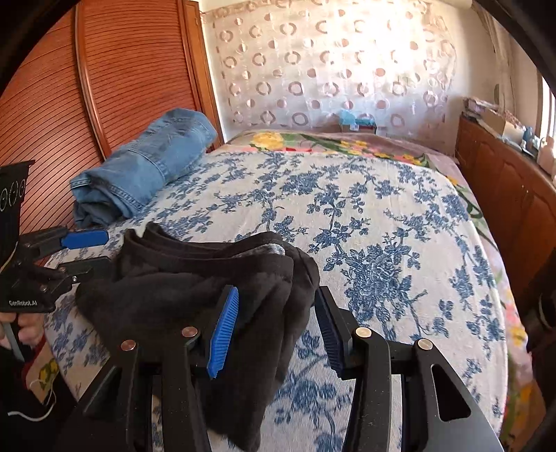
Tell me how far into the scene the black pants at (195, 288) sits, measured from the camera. 149 mm
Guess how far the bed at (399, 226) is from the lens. 208 mm
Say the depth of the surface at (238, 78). 1710 mm
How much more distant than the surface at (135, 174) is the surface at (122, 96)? 354 mm
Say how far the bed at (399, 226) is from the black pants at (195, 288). 208 mm
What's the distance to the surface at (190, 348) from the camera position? 67 mm
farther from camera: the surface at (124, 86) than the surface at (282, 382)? Yes
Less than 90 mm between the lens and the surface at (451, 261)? No
